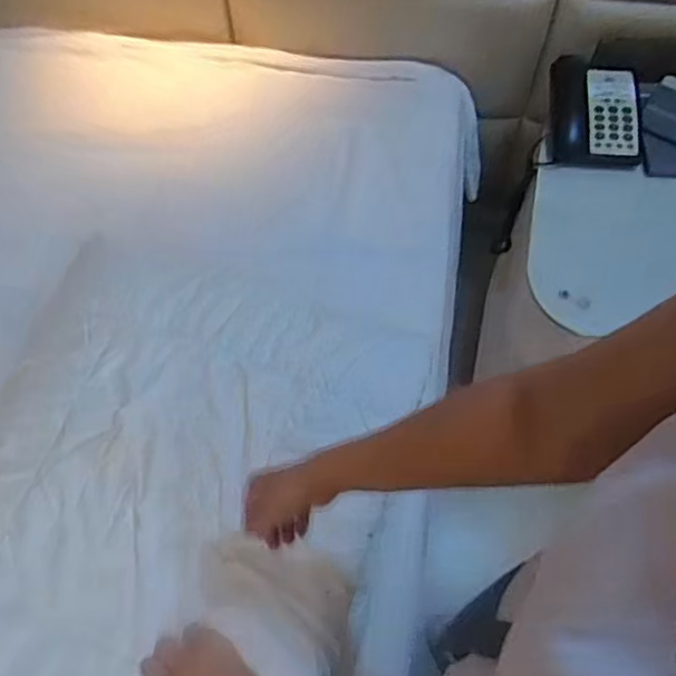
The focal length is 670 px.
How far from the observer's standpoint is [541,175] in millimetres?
1098

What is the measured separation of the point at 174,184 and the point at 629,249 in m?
0.844

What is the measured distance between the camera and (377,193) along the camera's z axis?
1384 millimetres

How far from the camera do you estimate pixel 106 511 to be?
0.776 metres

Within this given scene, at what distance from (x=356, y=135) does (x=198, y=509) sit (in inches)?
32.53

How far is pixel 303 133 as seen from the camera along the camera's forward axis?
1.309 meters

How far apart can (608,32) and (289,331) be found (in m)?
0.796

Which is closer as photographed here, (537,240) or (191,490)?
(191,490)

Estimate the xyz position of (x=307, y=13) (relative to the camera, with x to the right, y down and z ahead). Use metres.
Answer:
(-0.056, -0.592, 1.217)

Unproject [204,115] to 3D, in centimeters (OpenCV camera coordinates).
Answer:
(-25.7, -42.9, 128.2)

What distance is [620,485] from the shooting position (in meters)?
0.338

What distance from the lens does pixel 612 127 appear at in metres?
1.110

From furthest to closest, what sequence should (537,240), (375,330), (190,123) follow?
1. (190,123)
2. (537,240)
3. (375,330)

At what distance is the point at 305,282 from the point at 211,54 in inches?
22.12

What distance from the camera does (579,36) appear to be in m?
1.163

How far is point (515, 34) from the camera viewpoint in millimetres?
1179

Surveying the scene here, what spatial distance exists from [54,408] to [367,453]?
0.463 metres

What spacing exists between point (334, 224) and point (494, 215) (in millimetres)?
370

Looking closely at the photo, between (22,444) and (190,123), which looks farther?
(190,123)

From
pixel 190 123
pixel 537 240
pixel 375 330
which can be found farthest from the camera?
pixel 190 123

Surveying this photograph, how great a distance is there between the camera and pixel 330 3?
3.864 ft

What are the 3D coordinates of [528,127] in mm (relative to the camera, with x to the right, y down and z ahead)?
(391, -432, 1368)

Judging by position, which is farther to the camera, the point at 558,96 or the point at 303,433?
the point at 558,96
